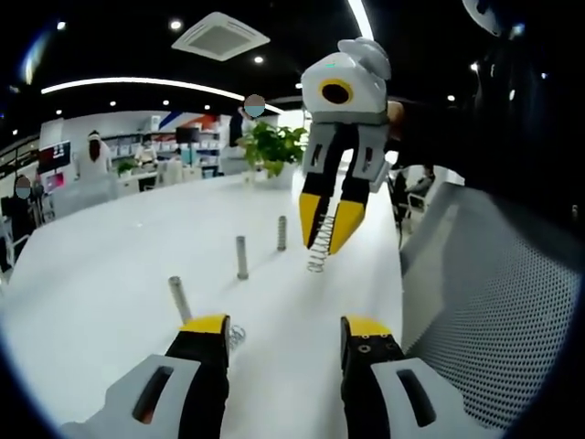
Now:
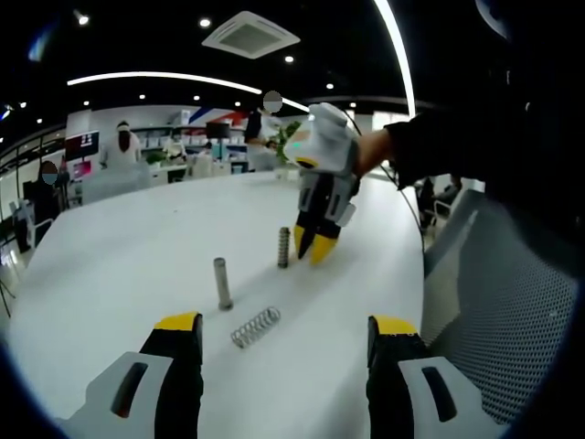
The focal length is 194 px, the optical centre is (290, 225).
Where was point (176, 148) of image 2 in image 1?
[148, 155]
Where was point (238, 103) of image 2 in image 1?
[207, 107]
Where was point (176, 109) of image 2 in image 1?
[146, 115]
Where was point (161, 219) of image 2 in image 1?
[129, 230]
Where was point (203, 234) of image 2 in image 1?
[169, 244]
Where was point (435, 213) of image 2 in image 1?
[409, 206]
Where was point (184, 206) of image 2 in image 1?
[151, 215]
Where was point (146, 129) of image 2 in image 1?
[117, 137]
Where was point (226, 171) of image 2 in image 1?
[197, 176]
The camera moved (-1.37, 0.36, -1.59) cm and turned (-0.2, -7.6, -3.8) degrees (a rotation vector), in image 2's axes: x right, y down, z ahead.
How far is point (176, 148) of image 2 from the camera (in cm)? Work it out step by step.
In image 1: (148, 155)
Lens distortion: too large to triangulate
Depth ≈ 303.0 cm
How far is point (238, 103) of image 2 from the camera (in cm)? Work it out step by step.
In image 1: (207, 107)
Lens distortion: too large to triangulate
Depth ≈ 453.9 cm
